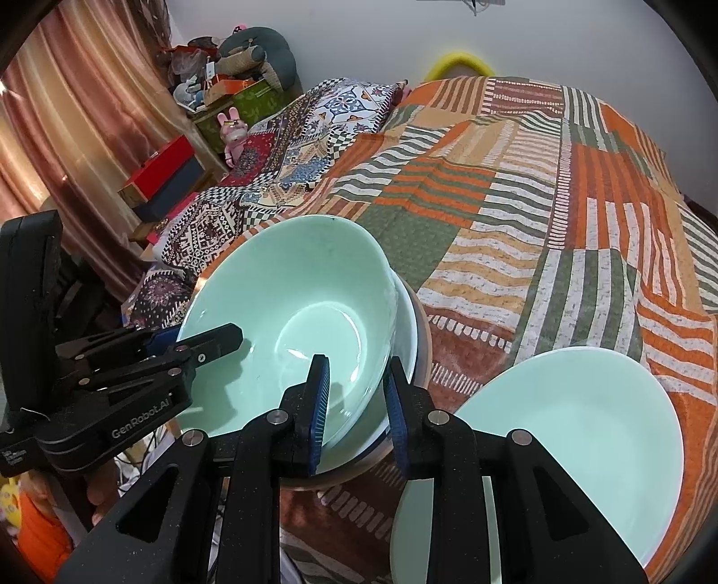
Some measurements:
**How far is the pale green plate at 565,431 located from the red box at 164,173 (mm)? No need to be exact. Just the number.**
1051

**For the log: distance between the surface at 159,112 and the pink rabbit toy at 232,128 (mm)? No need to be exact. Just the number.**
843

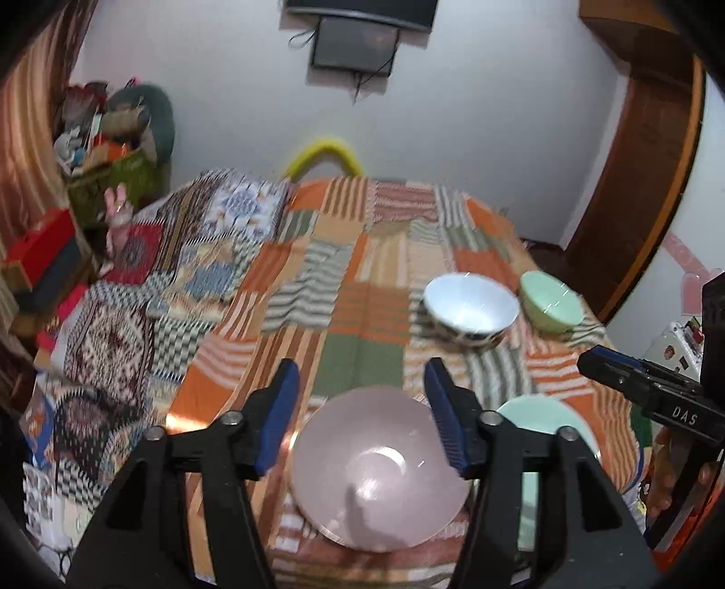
**How far is the surface at 176,232 located from the striped patchwork blanket at 358,317 (mm)? No need to be exact. Just the number.**
563

**For the log: distance between the mint green bowl at 551,301 and the mint plate at 548,422 (mm)? No need to be exact. Just the number.**
273

